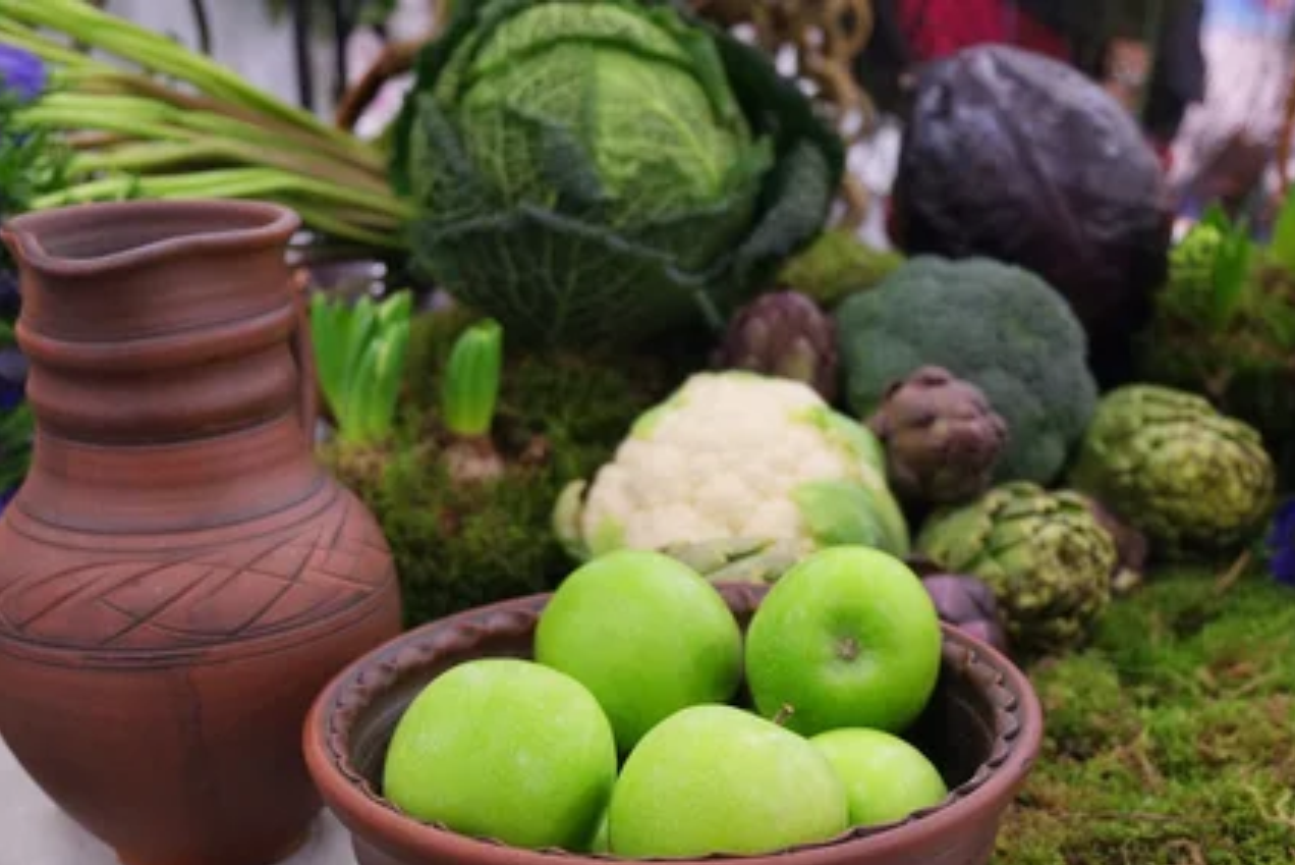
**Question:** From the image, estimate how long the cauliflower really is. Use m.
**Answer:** 0.156 metres

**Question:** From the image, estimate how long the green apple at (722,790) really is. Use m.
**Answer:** 0.072 metres

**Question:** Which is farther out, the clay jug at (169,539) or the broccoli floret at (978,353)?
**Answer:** the broccoli floret

